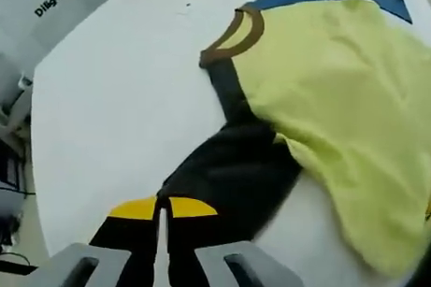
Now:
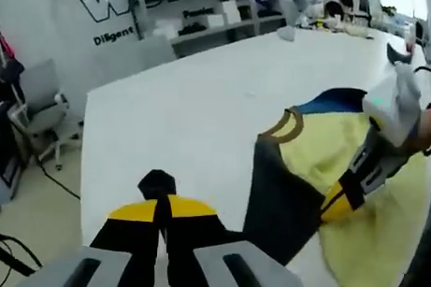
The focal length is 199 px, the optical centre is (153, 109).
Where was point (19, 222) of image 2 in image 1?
hidden
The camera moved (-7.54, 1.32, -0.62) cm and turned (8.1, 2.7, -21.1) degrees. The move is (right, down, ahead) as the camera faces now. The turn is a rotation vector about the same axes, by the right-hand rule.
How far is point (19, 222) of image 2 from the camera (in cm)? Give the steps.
Match in image 1: hidden, so can't triangulate
Depth by eye: about 90.9 cm
